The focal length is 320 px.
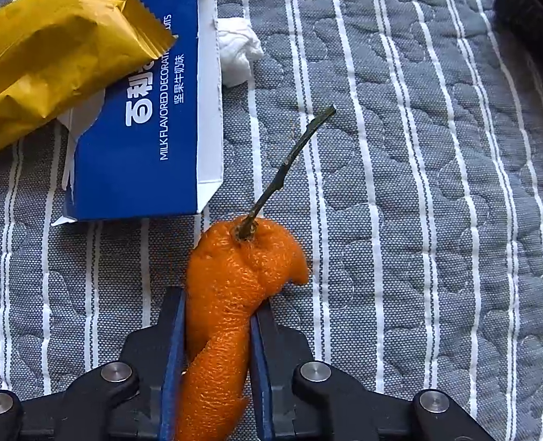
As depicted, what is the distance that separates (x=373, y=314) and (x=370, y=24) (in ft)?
0.39

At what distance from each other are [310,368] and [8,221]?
123 mm

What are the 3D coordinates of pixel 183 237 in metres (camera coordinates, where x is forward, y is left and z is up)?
(0.115, 0.029, -0.006)

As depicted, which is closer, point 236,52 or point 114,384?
point 114,384

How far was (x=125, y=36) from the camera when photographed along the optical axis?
0.09 metres

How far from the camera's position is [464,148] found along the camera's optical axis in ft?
0.41

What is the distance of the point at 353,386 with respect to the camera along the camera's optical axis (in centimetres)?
7.4

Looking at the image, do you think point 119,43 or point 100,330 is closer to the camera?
point 119,43

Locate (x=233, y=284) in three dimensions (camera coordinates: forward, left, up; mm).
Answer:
(96, 10, -18)

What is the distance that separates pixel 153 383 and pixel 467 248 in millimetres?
114

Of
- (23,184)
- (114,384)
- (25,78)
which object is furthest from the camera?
(23,184)

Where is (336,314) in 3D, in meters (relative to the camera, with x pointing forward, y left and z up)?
(0.112, -0.022, -0.031)

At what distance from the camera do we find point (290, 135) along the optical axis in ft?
0.40

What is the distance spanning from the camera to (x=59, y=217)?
11.3 cm

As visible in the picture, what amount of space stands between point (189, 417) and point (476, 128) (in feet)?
0.48

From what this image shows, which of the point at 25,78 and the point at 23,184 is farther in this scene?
the point at 23,184

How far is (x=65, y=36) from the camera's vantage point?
8.6 centimetres

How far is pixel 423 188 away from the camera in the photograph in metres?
0.12

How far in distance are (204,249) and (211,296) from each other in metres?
0.01

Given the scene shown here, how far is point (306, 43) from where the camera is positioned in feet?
0.43

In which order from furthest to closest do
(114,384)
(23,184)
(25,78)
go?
(23,184) > (25,78) > (114,384)

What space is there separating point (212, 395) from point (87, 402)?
0.03m

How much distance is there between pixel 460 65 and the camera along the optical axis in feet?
0.44
